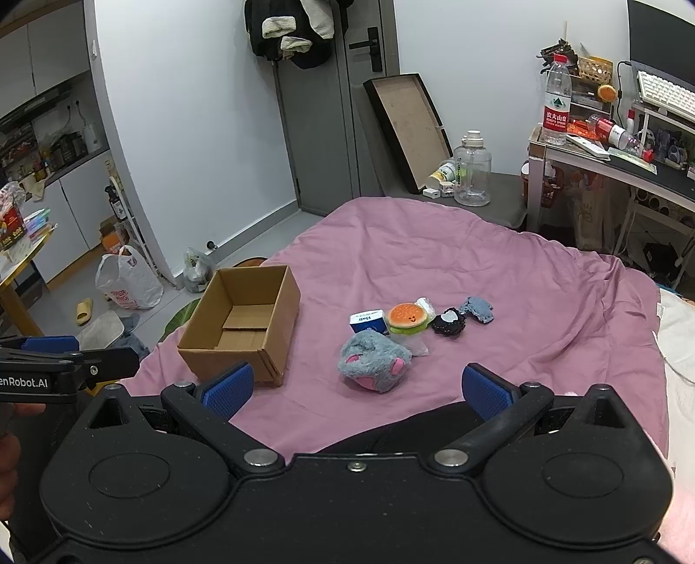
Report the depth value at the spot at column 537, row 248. about 640 millimetres
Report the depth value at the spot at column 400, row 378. about 457 millimetres
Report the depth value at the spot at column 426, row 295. about 594 millimetres
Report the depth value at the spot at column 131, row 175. about 1098 millimetres
